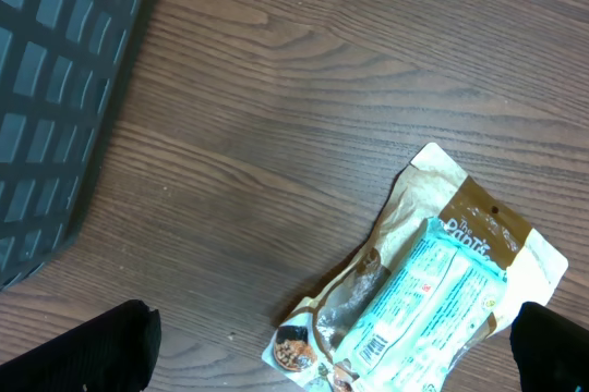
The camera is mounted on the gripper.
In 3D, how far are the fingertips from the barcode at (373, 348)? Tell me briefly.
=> Around 18.1 centimetres to the barcode at (373, 348).
